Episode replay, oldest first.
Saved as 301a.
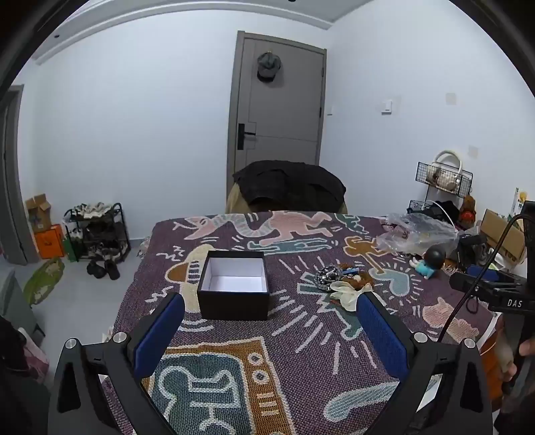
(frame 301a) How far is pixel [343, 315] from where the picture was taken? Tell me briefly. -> Close to 32.0 cm.
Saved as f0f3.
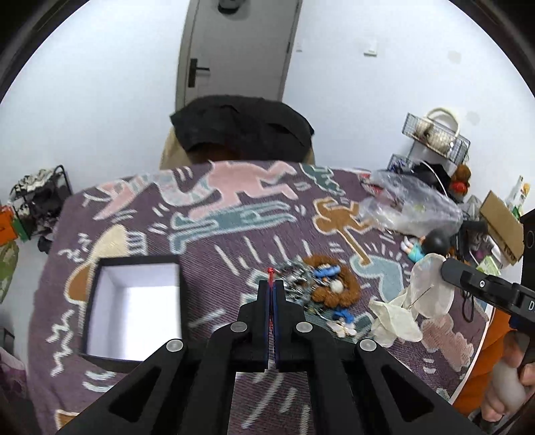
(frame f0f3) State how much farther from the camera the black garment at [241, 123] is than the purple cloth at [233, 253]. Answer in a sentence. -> That's about 29.9 cm.
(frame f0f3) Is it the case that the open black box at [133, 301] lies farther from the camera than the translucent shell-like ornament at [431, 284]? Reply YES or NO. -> YES
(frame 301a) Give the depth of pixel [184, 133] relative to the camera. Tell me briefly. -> 149.9 cm, roughly.
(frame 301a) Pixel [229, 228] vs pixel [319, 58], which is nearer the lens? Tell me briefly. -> pixel [229, 228]
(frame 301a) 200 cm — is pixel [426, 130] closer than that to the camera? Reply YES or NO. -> YES
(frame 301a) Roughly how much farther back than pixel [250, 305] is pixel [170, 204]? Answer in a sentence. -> It's 143.2 cm farther away.
